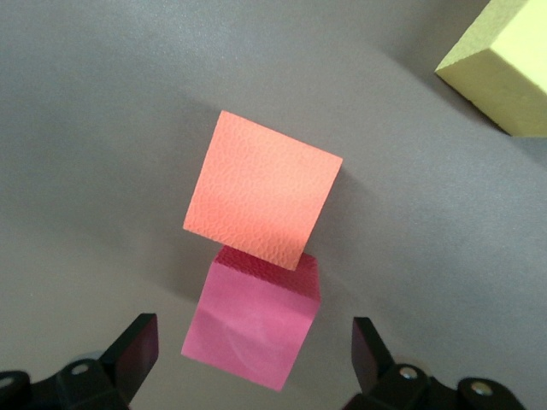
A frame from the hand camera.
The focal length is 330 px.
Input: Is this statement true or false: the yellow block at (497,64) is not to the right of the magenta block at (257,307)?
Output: false
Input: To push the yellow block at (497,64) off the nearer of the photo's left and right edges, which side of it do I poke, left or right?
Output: left
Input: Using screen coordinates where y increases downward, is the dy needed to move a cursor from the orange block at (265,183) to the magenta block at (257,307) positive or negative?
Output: positive
